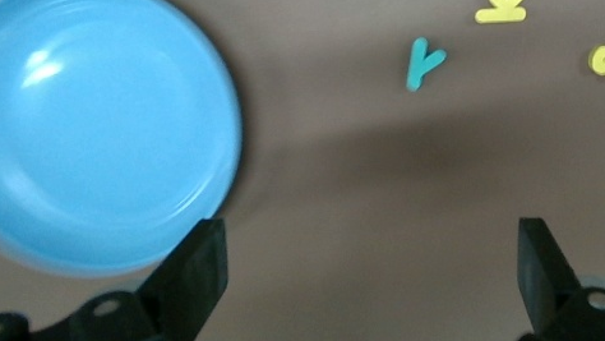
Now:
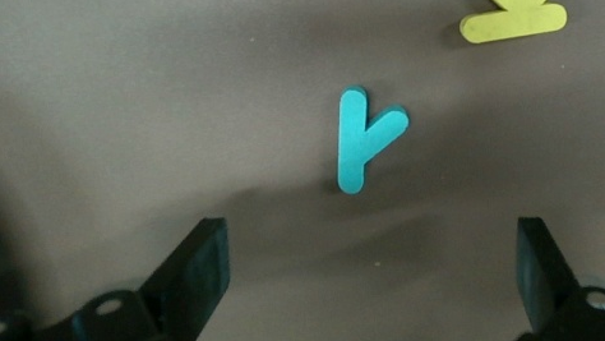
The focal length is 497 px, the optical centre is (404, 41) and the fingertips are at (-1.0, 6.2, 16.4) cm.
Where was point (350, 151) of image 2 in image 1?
[414, 69]
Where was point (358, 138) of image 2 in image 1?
[419, 63]
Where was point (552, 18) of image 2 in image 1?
[518, 14]
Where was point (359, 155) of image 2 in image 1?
[419, 71]
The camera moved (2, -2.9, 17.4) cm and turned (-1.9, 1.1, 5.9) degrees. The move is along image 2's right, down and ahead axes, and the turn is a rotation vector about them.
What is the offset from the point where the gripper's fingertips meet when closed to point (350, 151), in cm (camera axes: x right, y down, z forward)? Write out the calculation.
Match in image 1: (414, 69)
Lens distortion: small
Corrected for the turn = (414, 69) rotated by (1.9, -1.1, -5.9) degrees = (406, 52)
Disparity in y = 52 - 151 = -99 px
Pixels from centre = 52 - 41 = 11 px
Depth = (focal length · move down - pixels from centre · move ahead) / disparity = (497 · (-2.9) - 11 · 17.4) / (-99) = (-1441.3 - 191.4) / (-99) = -1632.7 / (-99) = 16.5 cm
Right of the camera = (x - centre x) · depth / focal length = (350 - 404) · 16.5 / 497 = -1.8 cm
Down from the camera = (y - centre y) · depth / focal length = (151 - 41) · 16.5 / 497 = 3.7 cm
Offset = (right, down, depth) - fingertips = (-1.8, 3.7, 16.5) - (-1.0, 6.2, 16.4) = (-0.8, -2.5, 0.1) cm
Between the fingers? no
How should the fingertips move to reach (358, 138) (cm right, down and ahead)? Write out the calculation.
Match in image 1: (419, 63)
Lens distortion: small
Corrected for the turn = (419, 63) rotated by (1.9, -1.1, -5.9) degrees = (411, 45)
Disparity in y = 45 - 138 = -93 px
Pixels from centre = 45 - 41 = 4 px
Depth = (focal length · move down - pixels from centre · move ahead) / disparity = (497 · (-2.9) - 4 · 17.4) / (-93) = (-1441.3 - 69.6) / (-93) = -1510.9 / (-93) = 16.2 cm
Right of the camera = (x - centre x) · depth / focal length = (358 - 404) · 16.2 / 497 = -1.5 cm
Down from the camera = (y - centre y) · depth / focal length = (138 - 41) · 16.2 / 497 = 3.2 cm
Offset = (right, down, depth) - fingertips = (-1.5, 3.2, 16.2) - (-1.0, 6.2, 16.4) = (-0.5, -3.0, -0.2) cm
Between the fingers? no
